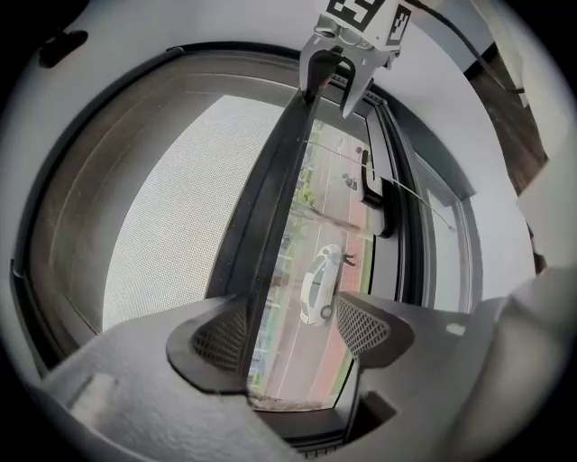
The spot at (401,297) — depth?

5.4 in

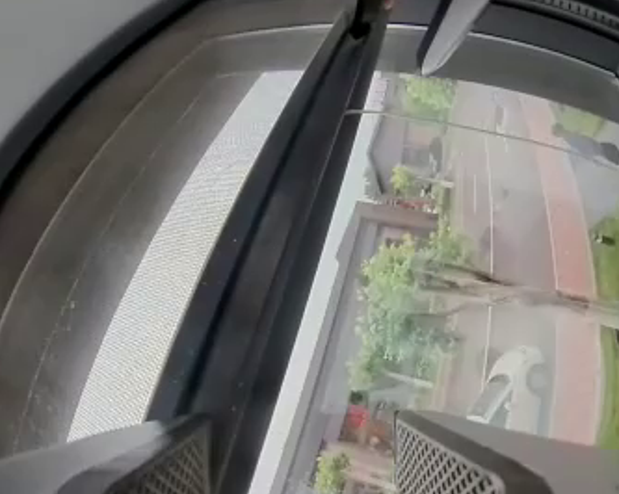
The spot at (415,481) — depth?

3.1 in

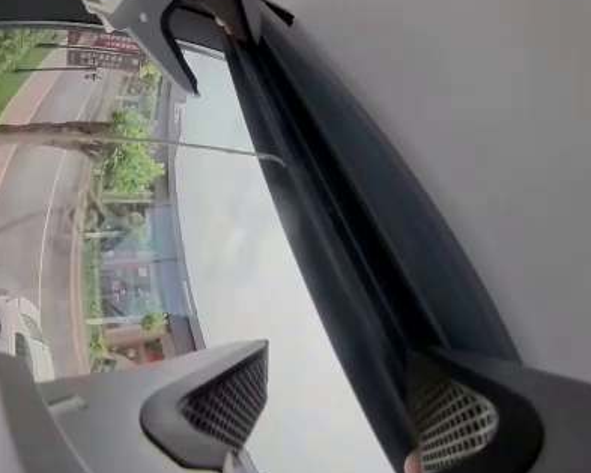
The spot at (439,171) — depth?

6.9 in

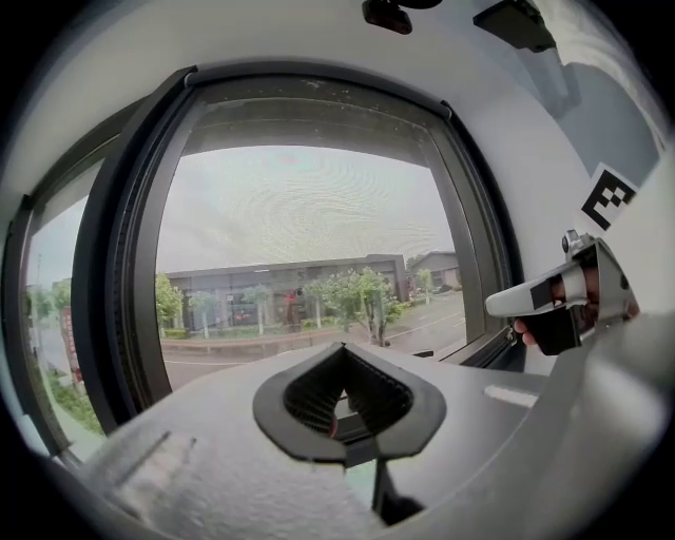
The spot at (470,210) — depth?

14.0 in

